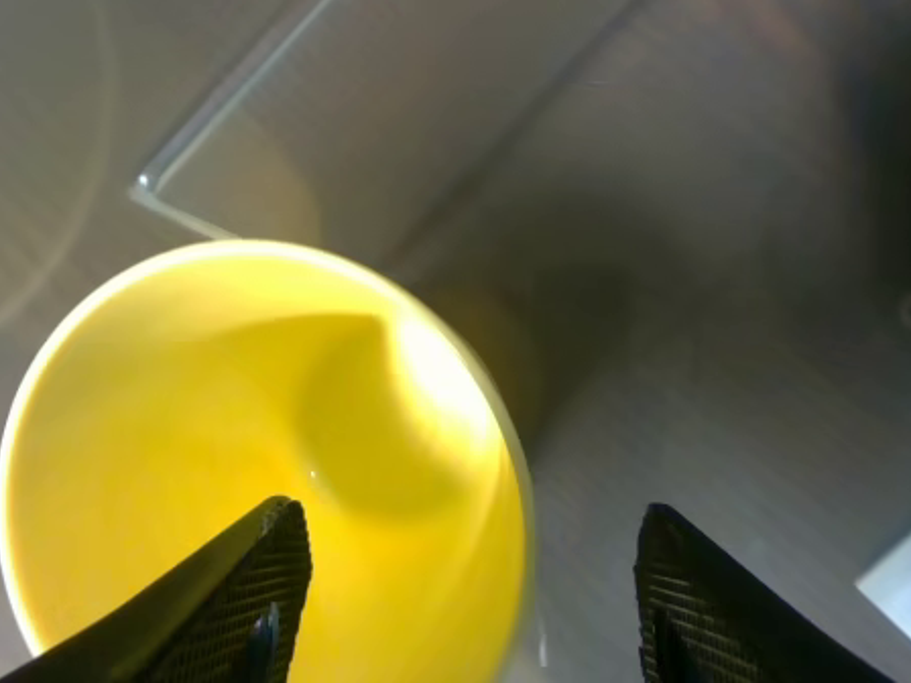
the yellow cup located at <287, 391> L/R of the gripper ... Left.
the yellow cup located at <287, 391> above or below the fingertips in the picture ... Above.
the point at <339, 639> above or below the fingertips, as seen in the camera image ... Below.
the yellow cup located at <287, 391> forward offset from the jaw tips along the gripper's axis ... 59 mm.
